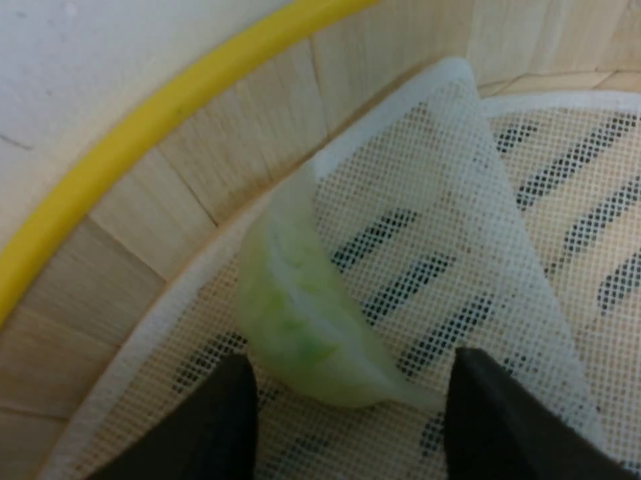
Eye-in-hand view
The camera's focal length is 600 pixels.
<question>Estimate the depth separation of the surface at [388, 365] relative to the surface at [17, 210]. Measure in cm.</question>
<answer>around 2.1 centimeters</answer>
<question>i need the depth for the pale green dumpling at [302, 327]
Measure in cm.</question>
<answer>around 12.2 centimeters</answer>
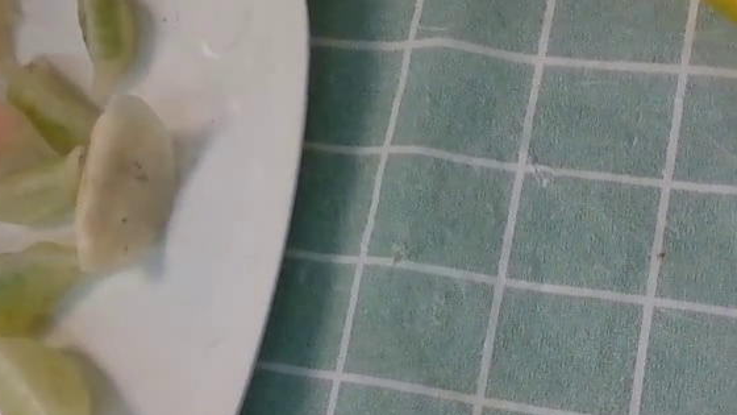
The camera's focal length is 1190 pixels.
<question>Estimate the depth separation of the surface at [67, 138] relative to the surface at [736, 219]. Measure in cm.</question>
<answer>around 6.3 centimeters</answer>
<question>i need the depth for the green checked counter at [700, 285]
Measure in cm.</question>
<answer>around 37.0 centimeters</answer>
